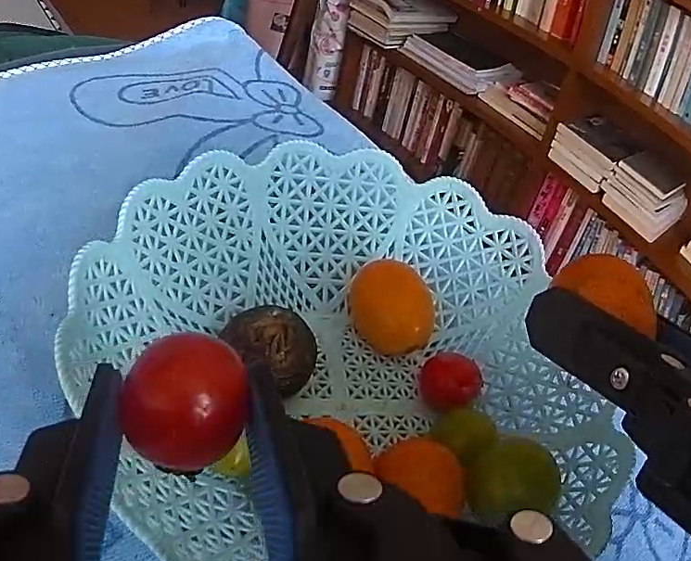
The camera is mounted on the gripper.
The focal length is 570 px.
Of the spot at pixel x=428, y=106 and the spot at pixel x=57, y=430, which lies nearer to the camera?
spot at pixel x=57, y=430
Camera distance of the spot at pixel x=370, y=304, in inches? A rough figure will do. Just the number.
10
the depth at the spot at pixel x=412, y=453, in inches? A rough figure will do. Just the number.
7
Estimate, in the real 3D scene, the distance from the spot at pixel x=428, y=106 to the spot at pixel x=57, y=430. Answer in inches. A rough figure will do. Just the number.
66
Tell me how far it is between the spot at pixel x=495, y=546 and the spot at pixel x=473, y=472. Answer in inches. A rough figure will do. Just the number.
4
